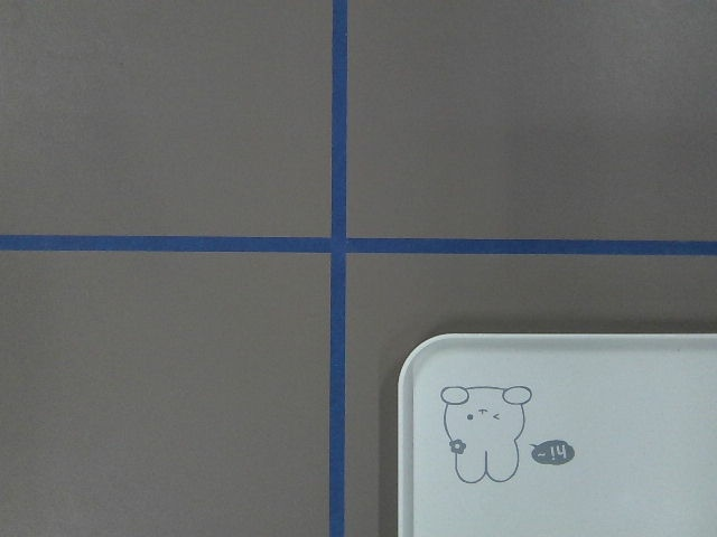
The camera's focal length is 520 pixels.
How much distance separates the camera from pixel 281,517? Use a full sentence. In camera coordinates, pixel 281,517 has a depth of 335 millimeters.
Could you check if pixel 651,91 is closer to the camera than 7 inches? No.
